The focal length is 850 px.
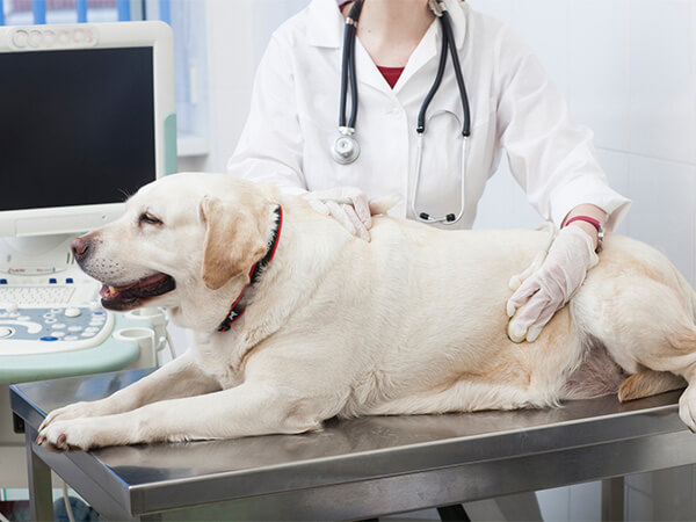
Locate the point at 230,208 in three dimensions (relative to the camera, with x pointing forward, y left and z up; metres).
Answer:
(1.10, 0.15, 0.07)

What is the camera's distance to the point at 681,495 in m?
1.88

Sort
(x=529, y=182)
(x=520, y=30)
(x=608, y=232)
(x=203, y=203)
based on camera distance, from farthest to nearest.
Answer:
(x=520, y=30), (x=529, y=182), (x=608, y=232), (x=203, y=203)

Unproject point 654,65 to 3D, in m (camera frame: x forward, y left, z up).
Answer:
(1.76, -0.63, 0.40)

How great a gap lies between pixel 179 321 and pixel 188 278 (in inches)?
3.1

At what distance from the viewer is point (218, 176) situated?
117 cm

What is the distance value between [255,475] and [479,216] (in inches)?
59.4

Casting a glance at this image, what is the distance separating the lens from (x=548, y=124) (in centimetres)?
170

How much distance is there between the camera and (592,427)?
1210 mm

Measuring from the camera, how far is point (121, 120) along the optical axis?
74.0 inches

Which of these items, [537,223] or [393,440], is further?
[537,223]

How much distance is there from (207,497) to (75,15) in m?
2.88

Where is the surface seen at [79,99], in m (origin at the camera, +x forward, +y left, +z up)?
(1.85, 0.58, 0.35)

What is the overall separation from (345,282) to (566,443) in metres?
0.39

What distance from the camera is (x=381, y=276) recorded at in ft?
3.92

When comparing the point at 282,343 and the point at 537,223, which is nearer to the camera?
the point at 282,343

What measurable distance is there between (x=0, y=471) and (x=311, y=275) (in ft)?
3.41

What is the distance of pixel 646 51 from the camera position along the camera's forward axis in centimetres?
178

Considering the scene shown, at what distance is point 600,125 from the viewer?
6.44 feet

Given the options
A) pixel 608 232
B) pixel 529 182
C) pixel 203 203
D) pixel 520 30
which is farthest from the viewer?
pixel 520 30

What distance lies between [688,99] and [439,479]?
0.99m

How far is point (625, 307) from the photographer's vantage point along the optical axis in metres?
1.24

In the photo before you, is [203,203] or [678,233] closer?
[203,203]
